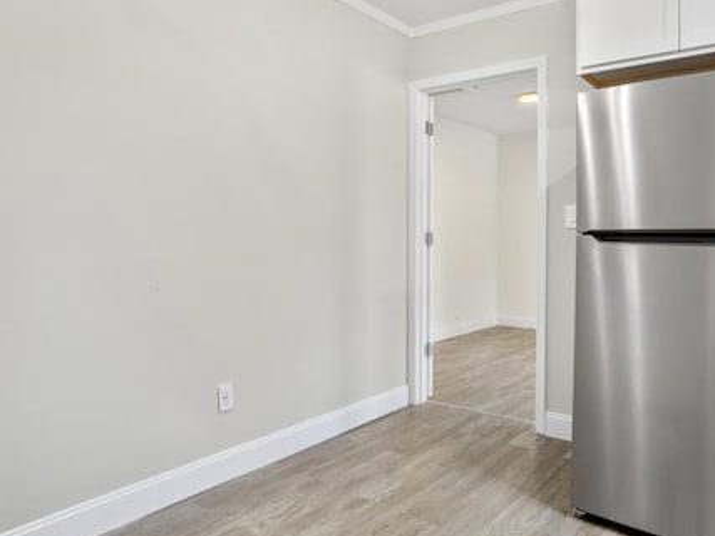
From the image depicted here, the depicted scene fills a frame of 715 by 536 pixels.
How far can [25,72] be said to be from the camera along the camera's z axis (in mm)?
1895

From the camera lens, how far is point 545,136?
2860 millimetres

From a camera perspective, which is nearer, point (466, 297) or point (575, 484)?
point (575, 484)

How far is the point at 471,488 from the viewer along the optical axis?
2412 mm

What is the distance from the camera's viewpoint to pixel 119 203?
2144 millimetres

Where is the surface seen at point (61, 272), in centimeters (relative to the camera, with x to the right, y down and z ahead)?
(-102, 1, 201)

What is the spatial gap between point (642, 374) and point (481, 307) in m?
4.50

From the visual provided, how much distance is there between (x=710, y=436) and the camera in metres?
1.75

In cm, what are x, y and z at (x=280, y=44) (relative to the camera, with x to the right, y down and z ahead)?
(-37, -111, 267)

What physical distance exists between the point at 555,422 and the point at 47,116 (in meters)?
2.75

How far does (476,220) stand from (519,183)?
2.51 ft

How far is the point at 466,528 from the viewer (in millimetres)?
2094

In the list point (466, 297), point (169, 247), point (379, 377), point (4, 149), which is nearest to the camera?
point (4, 149)

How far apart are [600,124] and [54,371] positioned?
216 cm

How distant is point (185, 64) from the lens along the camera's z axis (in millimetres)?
2297

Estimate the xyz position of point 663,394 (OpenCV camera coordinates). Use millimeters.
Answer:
(1093, 450, 1844)

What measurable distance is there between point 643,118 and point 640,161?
16 cm

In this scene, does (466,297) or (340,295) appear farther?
(466,297)

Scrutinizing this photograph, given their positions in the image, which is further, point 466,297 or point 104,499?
point 466,297

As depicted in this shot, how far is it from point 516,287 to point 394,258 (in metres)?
3.51

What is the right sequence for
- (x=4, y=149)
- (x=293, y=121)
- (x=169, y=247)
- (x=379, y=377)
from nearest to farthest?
(x=4, y=149) → (x=169, y=247) → (x=293, y=121) → (x=379, y=377)

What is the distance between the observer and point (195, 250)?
238 cm

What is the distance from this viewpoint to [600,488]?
6.64ft
